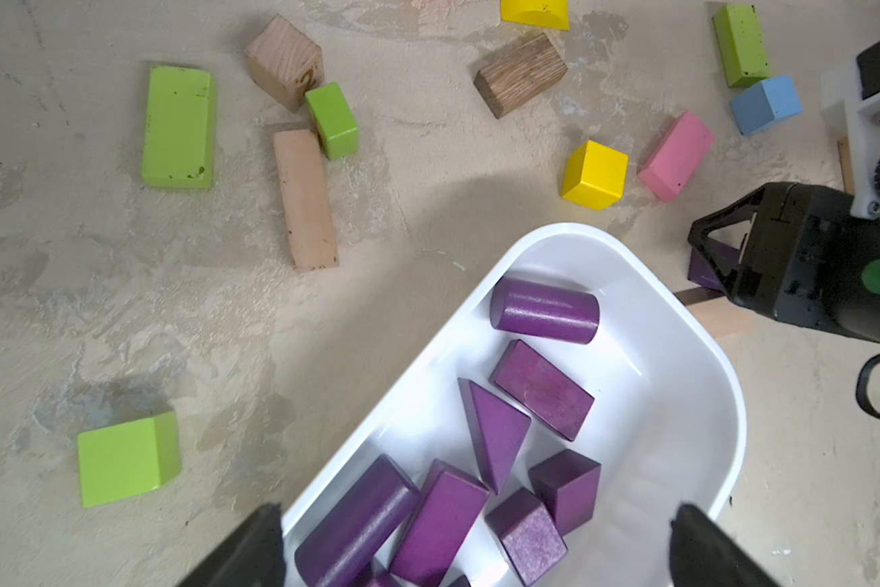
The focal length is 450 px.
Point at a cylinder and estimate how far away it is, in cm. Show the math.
Pixel: (534, 309)
Edges: (539, 336), (549, 286)
Apparent size = sqrt((549 - 539)^2 + (336 - 286)^2) = 51 px
True size: about 2.8 cm
Depth = focal length * true size / apparent size = 450 * 2.8 / 51 = 24.7 cm
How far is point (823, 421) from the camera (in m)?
0.328
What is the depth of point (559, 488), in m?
0.236
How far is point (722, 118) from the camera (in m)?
0.351
